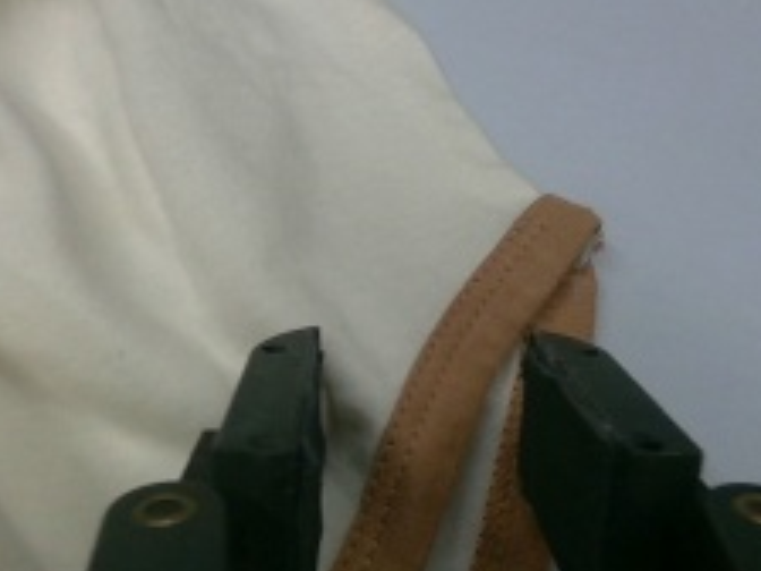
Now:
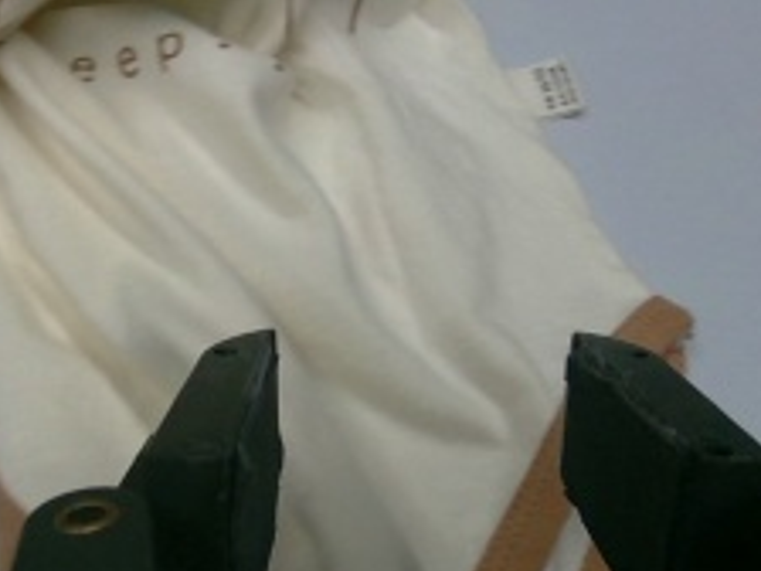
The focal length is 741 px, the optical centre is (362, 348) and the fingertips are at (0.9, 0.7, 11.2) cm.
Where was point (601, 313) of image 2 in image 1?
[469, 233]
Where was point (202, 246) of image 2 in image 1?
out of view
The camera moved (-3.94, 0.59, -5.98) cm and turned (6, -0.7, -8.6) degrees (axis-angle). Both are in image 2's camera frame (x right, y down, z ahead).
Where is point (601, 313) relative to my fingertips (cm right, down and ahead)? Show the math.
In image 1: (469, 233)
Lens distortion: small
Corrected for the turn = (469, 233) rotated by (-6, 0.7, 8.6) degrees = (487, 329)
Shift in x = 487 - 601 = -114 px
Pixels from centre = 487 - 362 = 125 px
Depth = (focal length * move right - pixels from centre * move ahead) / shift = (741 * (-3.94) - 125 * (-5.98)) / (-114) = (-2919.54 - (-747.5)) / (-114) = -2172.04 / (-114) = 19.1 cm
Right of the camera = (x - centre x) * depth / focal length = (601 - 362) * 19.1 / 741 = 6.2 cm
Down from the camera = (y - centre y) * depth / focal length = (313 - 348) * 19.1 / 741 = -0.9 cm
Offset = (right, down, depth) - fingertips = (6.2, -0.9, 19.1) - (0.9, 0.7, 11.2) = (5.3, -1.6, 7.9) cm
Between the fingers? no
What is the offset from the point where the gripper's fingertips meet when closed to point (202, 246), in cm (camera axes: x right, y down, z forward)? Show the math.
In image 1: out of view, so can't triangulate
Estimated depth: about 18.0 cm
Right of the camera = (x - centre x) * depth / focal length = (202 - 362) * 18.0 / 741 = -3.9 cm
Down from the camera = (y - centre y) * depth / focal length = (246 - 348) * 18.0 / 741 = -2.5 cm
Offset = (right, down, depth) - fingertips = (-3.9, -2.5, 18.0) - (0.9, 0.7, 11.2) = (-4.8, -3.2, 6.8) cm
Between the fingers? no
